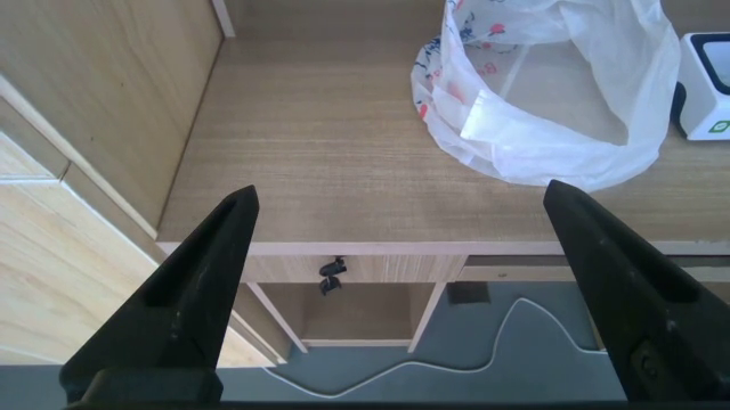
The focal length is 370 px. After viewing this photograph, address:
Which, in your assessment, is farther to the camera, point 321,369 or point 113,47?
point 321,369

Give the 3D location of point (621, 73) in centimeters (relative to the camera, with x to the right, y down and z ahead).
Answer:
(28.7, -16.3, 42.0)

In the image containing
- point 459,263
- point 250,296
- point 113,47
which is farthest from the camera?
point 250,296

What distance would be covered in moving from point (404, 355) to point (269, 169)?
71.6 cm

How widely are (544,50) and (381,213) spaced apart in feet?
1.12

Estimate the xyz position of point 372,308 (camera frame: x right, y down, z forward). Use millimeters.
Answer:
(12, 218, 889)

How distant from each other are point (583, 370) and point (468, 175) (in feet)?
2.70

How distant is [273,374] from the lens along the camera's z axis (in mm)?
921

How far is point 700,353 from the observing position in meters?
0.07

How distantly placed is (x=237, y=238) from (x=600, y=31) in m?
0.53

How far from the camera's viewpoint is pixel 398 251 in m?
0.36

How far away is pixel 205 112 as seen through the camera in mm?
441

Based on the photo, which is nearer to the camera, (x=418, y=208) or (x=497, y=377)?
(x=418, y=208)

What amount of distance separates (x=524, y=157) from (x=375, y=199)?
0.14m

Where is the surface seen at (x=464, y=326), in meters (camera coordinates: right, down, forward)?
(0.259, 0.293, 0.998)

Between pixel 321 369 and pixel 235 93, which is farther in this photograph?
pixel 321 369

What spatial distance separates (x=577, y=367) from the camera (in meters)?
0.95

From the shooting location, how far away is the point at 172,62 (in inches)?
15.22

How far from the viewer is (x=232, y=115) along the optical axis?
43.8 cm

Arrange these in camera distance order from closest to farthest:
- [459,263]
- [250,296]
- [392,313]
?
[459,263] → [250,296] → [392,313]

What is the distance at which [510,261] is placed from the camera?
42.8cm

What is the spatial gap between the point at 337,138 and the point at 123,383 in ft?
1.23

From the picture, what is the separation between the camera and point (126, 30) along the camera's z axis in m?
0.31
